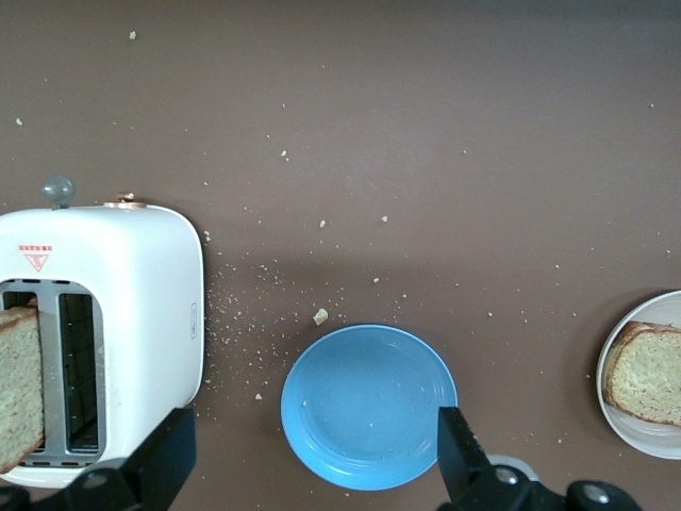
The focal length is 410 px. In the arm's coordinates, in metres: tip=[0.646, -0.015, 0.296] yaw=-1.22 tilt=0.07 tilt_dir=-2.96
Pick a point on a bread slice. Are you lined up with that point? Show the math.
Bread slice: at (642, 369)
Going straight down, the gripper lands at: (338, 274)
Error right in the picture ≈ 0.332 m
Error up in the picture ≈ -0.106 m
Picture right, in the arm's axes = (cos(yaw), sin(yaw)) = (cos(-1.22), sin(-1.22)) = (0.344, -0.939)
Picture up, in the arm's axes = (-sin(yaw), cos(yaw)) = (0.939, 0.344)
Move = error right × picture right + error up × picture up = 0.332 × (0.344, -0.939) + (-0.106) × (0.939, 0.344) = (0.015, -0.348) m
New position = tip + move = (0.646, -0.015) + (0.015, -0.348) = (0.661, -0.363) m
Length of the move = √(0.015² + (-0.348)²) = 0.348 m
Lined up (within 0.02 m)? 0.348 ≥ 0.02, so no
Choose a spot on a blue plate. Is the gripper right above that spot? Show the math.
Blue plate: at (365, 391)
Going straight down, the gripper lands at: (338, 274)
Error right in the picture ≈ 0.029 m
Error up in the picture ≈ -0.136 m
Picture right, in the arm's axes = (cos(yaw), sin(yaw)) = (cos(-1.22), sin(-1.22)) = (0.344, -0.939)
Picture up, in the arm's axes = (-sin(yaw), cos(yaw)) = (0.939, 0.344)
Move = error right × picture right + error up × picture up = 0.029 × (0.344, -0.939) + (-0.136) × (0.939, 0.344) = (-0.118, -0.074) m
New position = tip + move = (0.646, -0.015) + (-0.118, -0.074) = (0.528, -0.089) m
Length of the move = √((-0.118)² + (-0.074)²) = 0.139 m
Lined up (within 0.02 m)? 0.139 ≥ 0.02, so no
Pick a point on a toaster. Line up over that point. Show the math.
Toaster: at (112, 272)
Going straight down, the gripper lands at: (338, 274)
Error right in the picture ≈ -0.162 m
Error up in the picture ≈ 0.034 m
Picture right, in the arm's axes = (cos(yaw), sin(yaw)) = (cos(-1.22), sin(-1.22)) = (0.344, -0.939)
Picture up, in the arm's axes = (-sin(yaw), cos(yaw)) = (0.939, 0.344)
Move = error right × picture right + error up × picture up = -0.162 × (0.344, -0.939) + 0.034 × (0.939, 0.344) = (-0.024, 0.164) m
New position = tip + move = (0.646, -0.015) + (-0.024, 0.164) = (0.622, 0.149) m
Length of the move = √((-0.024)² + 0.164²) = 0.166 m
Lined up already (within 0.02 m)? 0.166 ≥ 0.02, so no
